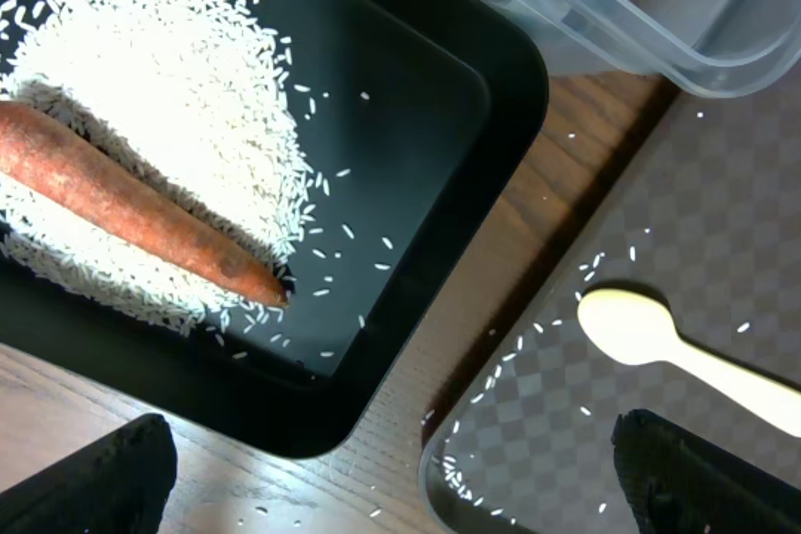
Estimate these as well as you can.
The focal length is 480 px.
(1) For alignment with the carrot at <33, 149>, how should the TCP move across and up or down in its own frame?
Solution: Left by 0.126 m, up by 0.036 m
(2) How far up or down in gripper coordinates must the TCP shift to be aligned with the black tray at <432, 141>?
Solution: Up by 0.030 m
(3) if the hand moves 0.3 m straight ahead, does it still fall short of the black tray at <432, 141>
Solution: No
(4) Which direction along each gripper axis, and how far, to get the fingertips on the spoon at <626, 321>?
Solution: Right by 0.117 m, down by 0.055 m, forward by 0.130 m
